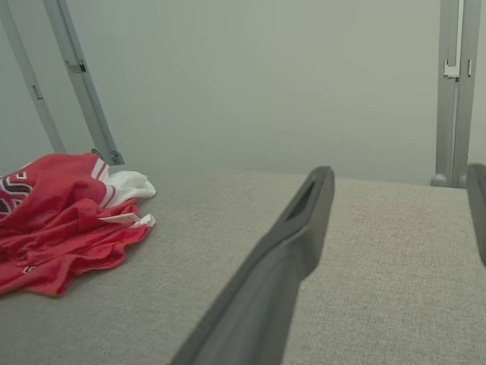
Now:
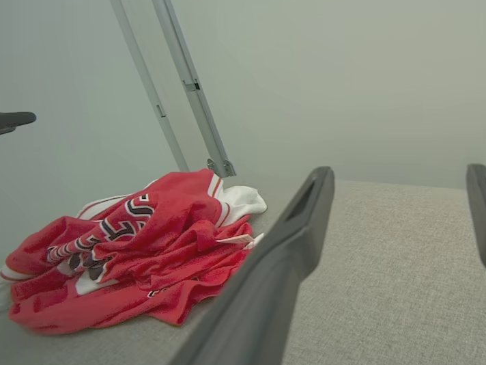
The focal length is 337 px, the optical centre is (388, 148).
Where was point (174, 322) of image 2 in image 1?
[52, 294]
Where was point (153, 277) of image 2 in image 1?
[30, 253]
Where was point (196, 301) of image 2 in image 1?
[76, 274]
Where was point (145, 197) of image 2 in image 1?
[23, 175]
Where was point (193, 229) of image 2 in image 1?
[75, 206]
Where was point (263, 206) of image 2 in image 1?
[152, 191]
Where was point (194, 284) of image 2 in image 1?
[74, 257]
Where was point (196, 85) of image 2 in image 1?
[81, 67]
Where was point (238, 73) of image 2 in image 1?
[133, 57]
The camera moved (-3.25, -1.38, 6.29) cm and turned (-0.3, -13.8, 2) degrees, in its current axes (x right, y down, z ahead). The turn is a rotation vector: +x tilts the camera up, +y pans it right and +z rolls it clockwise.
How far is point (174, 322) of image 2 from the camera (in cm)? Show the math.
Same point in image 1: (52, 294)
Lens distortion: too large to triangulate
Depth by eye ≈ 29.1 cm
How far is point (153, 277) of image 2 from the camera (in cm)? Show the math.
Same point in image 1: (30, 253)
Lens distortion: too large to triangulate
Depth by eye ≈ 32.0 cm
